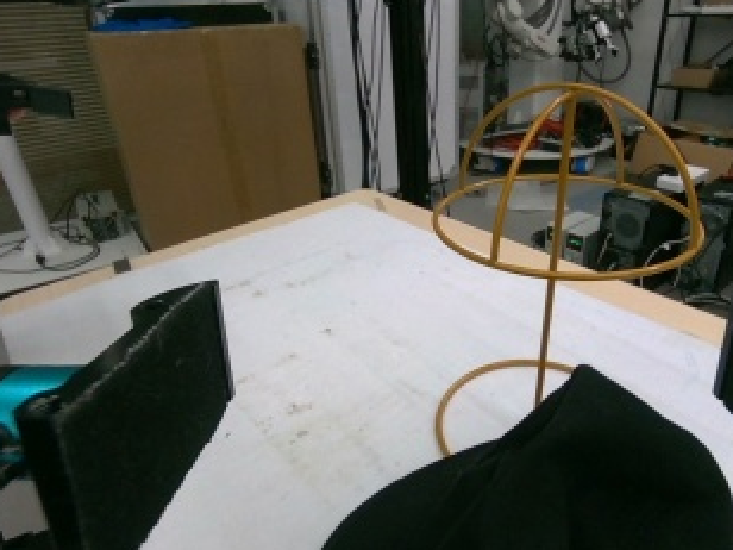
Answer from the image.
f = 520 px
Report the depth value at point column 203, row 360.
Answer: about 0.09 m
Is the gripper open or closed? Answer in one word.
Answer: Open
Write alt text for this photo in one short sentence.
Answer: A gold wire stand and a black cloth item on a white-topped table in a cluttered robotics lab.
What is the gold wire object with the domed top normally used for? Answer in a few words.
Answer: Holding or displaying a hat
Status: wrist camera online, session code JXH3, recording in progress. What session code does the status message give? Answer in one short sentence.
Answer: The session code is JXH3.
